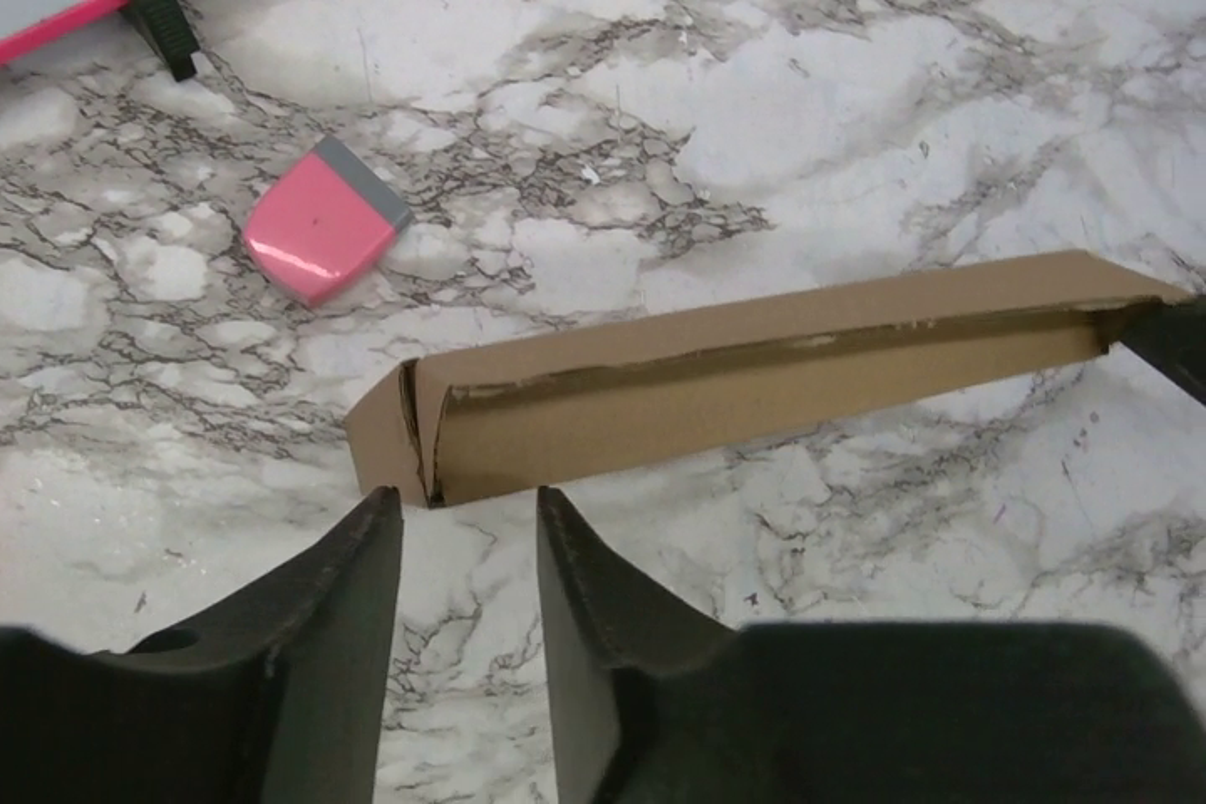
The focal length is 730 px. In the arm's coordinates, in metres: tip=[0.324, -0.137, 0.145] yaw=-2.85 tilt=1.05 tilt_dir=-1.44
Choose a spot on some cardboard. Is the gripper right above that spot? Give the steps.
Cardboard: pixel (493, 419)
Going straight down, the gripper lands at: (451, 504)
Error right in the image ~ 0.008 m
Error up in the image ~ 0.019 m
Image right, in the arm's axes = (cos(yaw), sin(yaw)) = (cos(-2.85), sin(-2.85)) = (-0.958, -0.287)
Image up, in the arm's axes = (-sin(yaw), cos(yaw)) = (0.287, -0.958)
Move = error right * image right + error up * image up = 0.008 * (-0.958, -0.287) + 0.019 * (0.287, -0.958) = (-0.002, -0.020) m
New position = tip + move = (0.324, -0.137) + (-0.002, -0.020) = (0.322, -0.157) m
Length of the move = sqrt((-0.002)**2 + (-0.020)**2) = 0.02010 m
Lined up (within 0.02 m)? 0.02010 >= 0.02, so no
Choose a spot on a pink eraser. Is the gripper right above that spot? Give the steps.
Pink eraser: pixel (330, 216)
Going straight down, the gripper lands at: (451, 504)
Error right in the image ~ -0.026 m
Error up in the image ~ 0.103 m
Image right, in the arm's axes = (cos(yaw), sin(yaw)) = (cos(-2.85), sin(-2.85)) = (-0.958, -0.287)
Image up, in the arm's axes = (-sin(yaw), cos(yaw)) = (0.287, -0.958)
Move = error right * image right + error up * image up = -0.026 * (-0.958, -0.287) + 0.103 * (0.287, -0.958) = (0.054, -0.091) m
New position = tip + move = (0.324, -0.137) + (0.054, -0.091) = (0.378, -0.228) m
Length of the move = sqrt(0.054**2 + (-0.091)**2) = 0.106 m
Lined up (within 0.02 m)? 0.106 >= 0.02, so no
